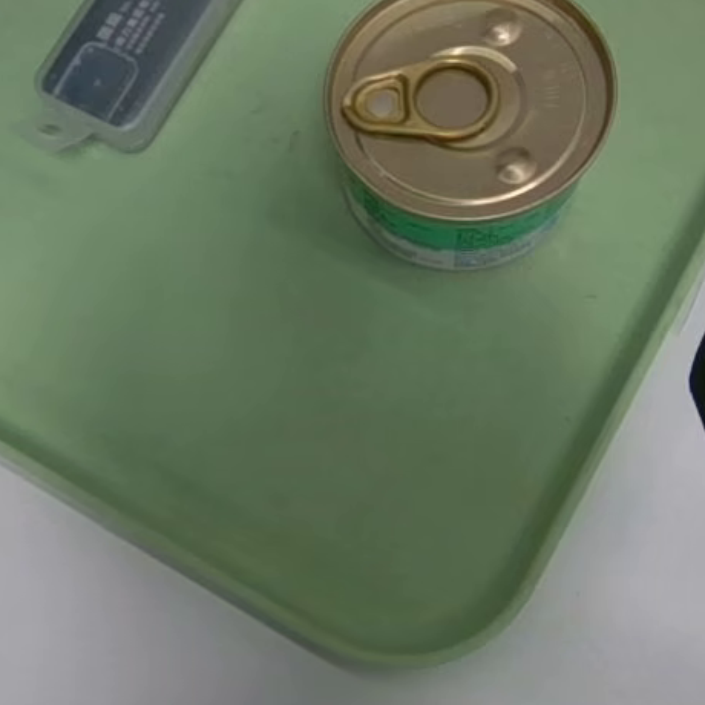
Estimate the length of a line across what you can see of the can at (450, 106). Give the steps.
Actual span ≈ 6.5 cm
Opposite edges: (341, 41), (575, 181)
Apparent span = √((575 − 341)² + (181 − 41)²) = 273 px
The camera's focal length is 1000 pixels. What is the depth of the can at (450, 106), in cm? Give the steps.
Distance = focal length × actual span ÷ apparent span = 1000 × 6.5 ÷ 273 = 23.8 cm
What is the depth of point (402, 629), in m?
0.238
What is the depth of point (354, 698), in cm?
23.7
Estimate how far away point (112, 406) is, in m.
0.264
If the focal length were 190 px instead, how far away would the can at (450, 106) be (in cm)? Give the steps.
Distance = focal length × actual span ÷ apparent span = 190 × 6.5 ÷ 273 = 4.5 cm
